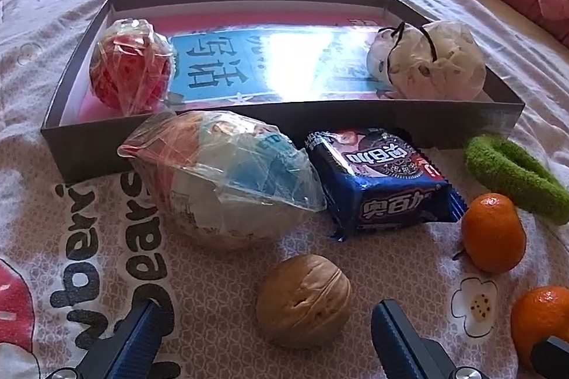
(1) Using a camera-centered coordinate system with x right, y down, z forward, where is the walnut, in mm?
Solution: (11, 29, 114)
